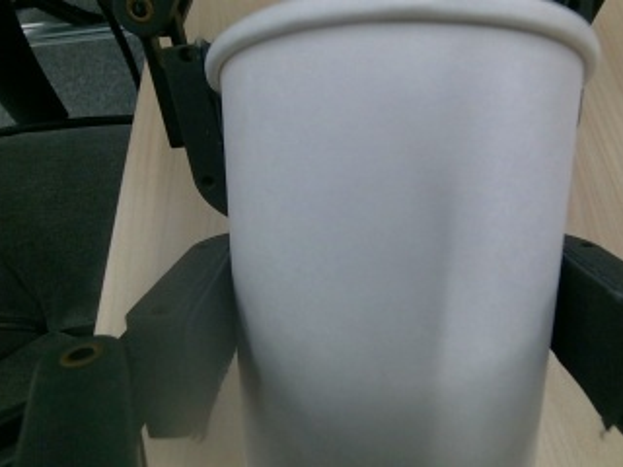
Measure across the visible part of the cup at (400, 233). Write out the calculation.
True size ≈ 5.8 cm
Edges: (232, 233), (561, 233)
Size in pixels = 561 - 232 = 329 px
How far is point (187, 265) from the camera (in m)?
0.082
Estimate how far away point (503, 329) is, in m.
0.069
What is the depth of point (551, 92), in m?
0.065
